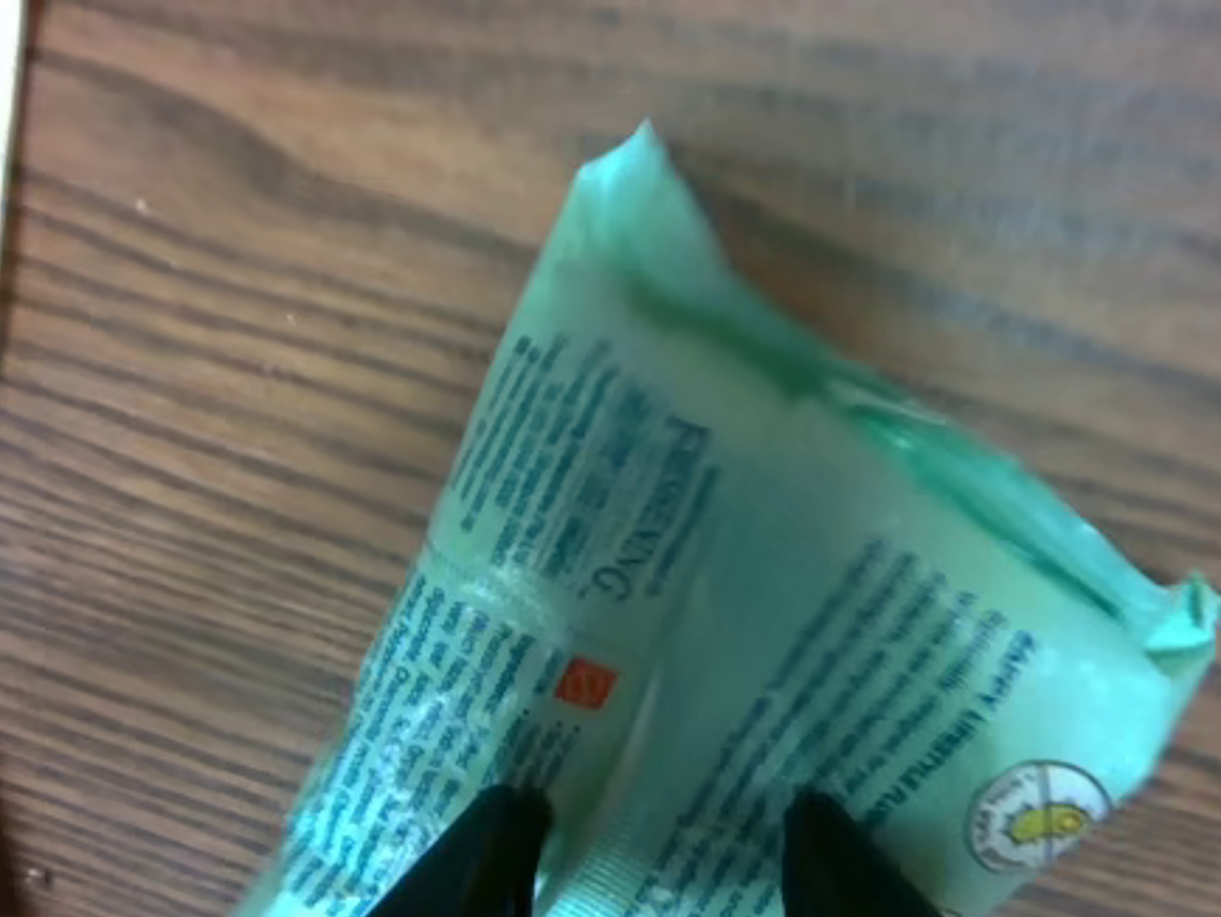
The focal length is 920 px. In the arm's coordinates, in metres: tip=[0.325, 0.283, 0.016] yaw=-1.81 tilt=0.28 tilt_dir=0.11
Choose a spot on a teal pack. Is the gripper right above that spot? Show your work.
Teal pack: at (761, 594)
Spot straight below the gripper: (664, 838)
Gap right in the image ≈ 0.010 m
Gap up in the image ≈ 0.027 m
Image right, in the arm's axes = (cos(yaw), sin(yaw)) = (cos(-1.81), sin(-1.81)) = (-0.237, -0.972)
Image up, in the arm's axes = (-sin(yaw), cos(yaw)) = (0.972, -0.237)
Move = gap right · image right + gap up · image up = 0.010 · (-0.237, -0.972) + 0.027 · (0.972, -0.237) = (0.024, -0.016) m
Goal = tip + move = (0.325, 0.283) + (0.024, -0.016) = (0.349, 0.267) m
Distance to move = √(0.024² + (-0.016)²) = 0.029 m
Lined up (within 0.02 m)? 0.029 ≥ 0.02, so no
